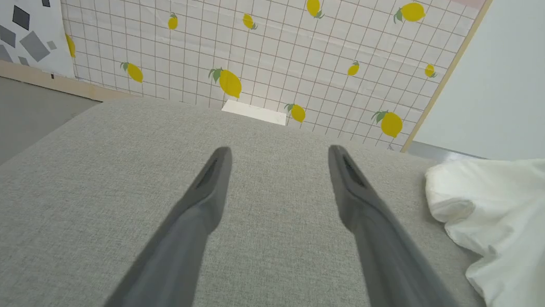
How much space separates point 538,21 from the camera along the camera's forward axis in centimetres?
83.9

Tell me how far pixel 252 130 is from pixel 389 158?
0.210 metres

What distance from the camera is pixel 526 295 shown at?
221 mm

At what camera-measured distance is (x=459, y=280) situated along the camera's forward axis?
0.225 m

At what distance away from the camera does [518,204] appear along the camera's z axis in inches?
11.49

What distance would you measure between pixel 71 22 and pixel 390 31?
1042mm

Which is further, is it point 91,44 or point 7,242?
point 91,44

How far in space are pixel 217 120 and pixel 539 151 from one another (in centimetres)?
152.3

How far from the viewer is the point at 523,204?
287mm

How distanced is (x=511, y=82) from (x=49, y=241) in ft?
4.633

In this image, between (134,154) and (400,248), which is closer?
(400,248)

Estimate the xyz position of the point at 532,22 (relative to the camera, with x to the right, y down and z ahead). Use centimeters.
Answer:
(93.1, -46.6, 84.4)

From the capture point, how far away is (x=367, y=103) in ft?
2.895

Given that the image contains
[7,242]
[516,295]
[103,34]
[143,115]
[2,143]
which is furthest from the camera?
[103,34]

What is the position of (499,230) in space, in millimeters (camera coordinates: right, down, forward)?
(227, 78, 254)

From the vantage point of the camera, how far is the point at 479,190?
1.023 feet

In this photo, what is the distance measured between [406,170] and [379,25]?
56.9 centimetres

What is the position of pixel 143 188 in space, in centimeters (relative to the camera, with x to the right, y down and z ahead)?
(-12.2, 3.3, 24.2)

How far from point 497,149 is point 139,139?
1468 millimetres

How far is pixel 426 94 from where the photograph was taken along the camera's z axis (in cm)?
84.6

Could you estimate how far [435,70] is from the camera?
0.798m

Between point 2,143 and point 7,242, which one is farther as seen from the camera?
point 2,143

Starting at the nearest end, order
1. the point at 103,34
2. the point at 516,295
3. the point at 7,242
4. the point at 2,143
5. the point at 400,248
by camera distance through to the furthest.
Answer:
the point at 400,248 < the point at 7,242 < the point at 516,295 < the point at 2,143 < the point at 103,34
